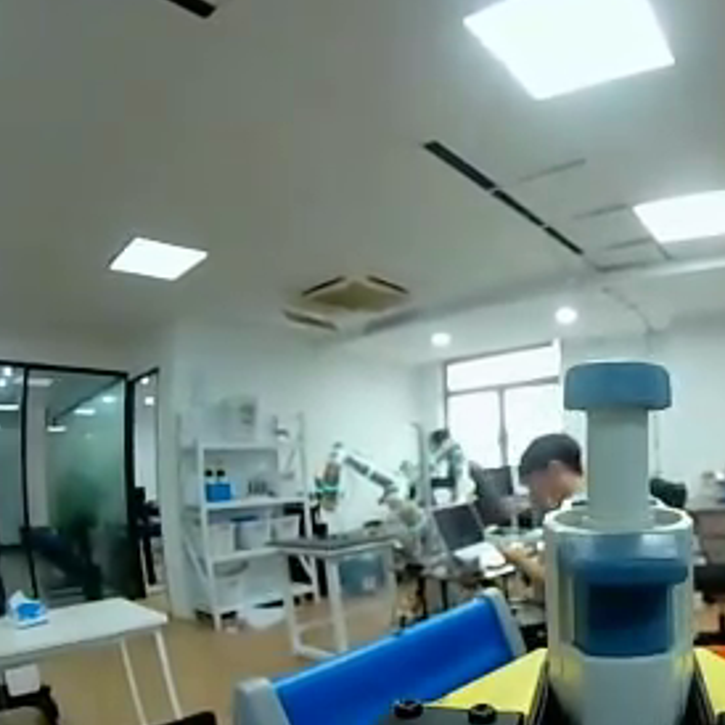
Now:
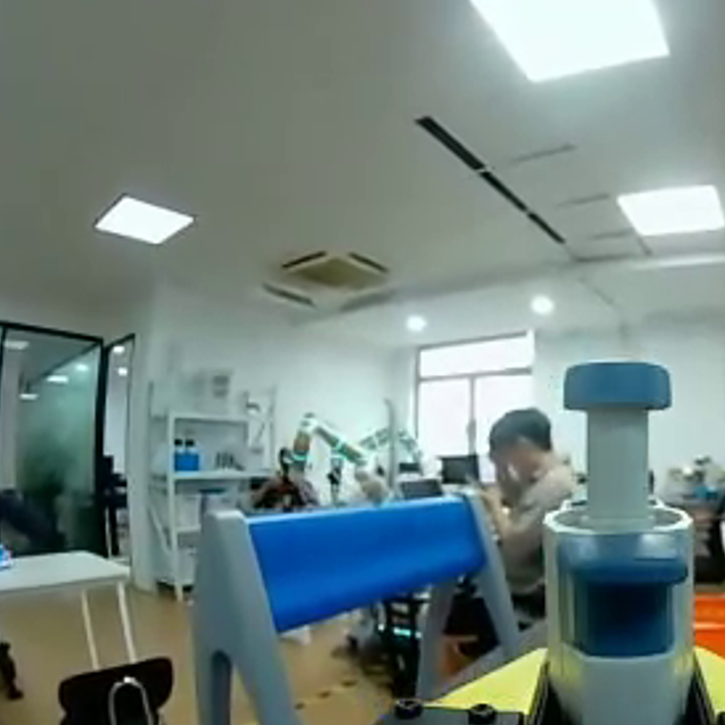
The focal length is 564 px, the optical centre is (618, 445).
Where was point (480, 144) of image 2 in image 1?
[489, 163]
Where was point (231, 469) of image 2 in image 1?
[263, 496]
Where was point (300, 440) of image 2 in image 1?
[329, 470]
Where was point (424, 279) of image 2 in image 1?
[445, 296]
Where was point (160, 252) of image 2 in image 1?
[176, 287]
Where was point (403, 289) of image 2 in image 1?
[424, 308]
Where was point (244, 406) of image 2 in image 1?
[273, 432]
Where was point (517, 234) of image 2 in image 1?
[534, 248]
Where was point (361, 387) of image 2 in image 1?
[389, 405]
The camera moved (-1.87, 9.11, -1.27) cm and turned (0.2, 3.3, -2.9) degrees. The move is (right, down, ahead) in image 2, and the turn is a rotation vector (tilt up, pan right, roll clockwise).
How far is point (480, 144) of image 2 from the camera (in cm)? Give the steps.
Same point in image 1: (489, 163)
Lens distortion: too large to triangulate
Estimated depth: about 249.4 cm
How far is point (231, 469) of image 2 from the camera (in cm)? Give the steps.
Same point in image 1: (263, 496)
Lens distortion: too large to triangulate
Estimated depth: about 401.3 cm
